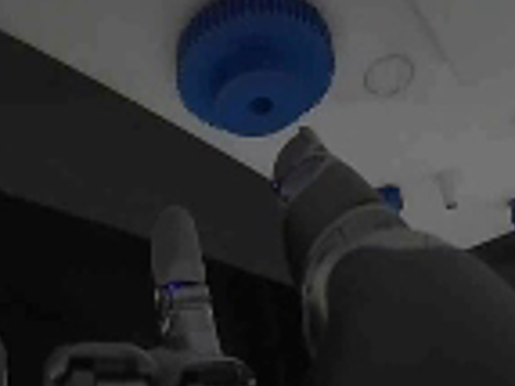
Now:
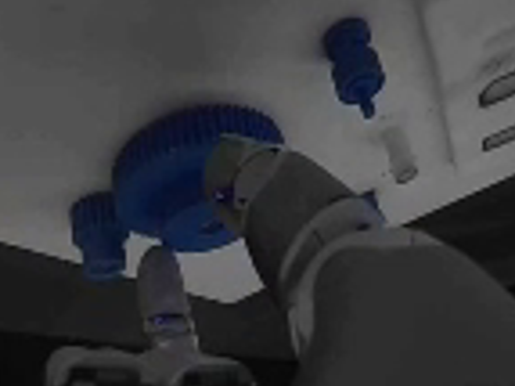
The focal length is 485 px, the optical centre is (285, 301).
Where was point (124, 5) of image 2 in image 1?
[447, 99]
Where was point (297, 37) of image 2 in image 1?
[513, 115]
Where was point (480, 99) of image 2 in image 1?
out of view
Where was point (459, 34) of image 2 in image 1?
out of view
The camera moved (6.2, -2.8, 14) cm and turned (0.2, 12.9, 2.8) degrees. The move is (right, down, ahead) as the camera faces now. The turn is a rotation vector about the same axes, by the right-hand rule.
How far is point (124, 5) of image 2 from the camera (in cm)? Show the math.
Same point in image 1: (447, 99)
Lens distortion: too large to triangulate
Depth by eye: about 10.0 cm
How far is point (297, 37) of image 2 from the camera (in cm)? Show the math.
Same point in image 1: (513, 115)
Lens distortion: too large to triangulate
Depth by eye: about 12.7 cm
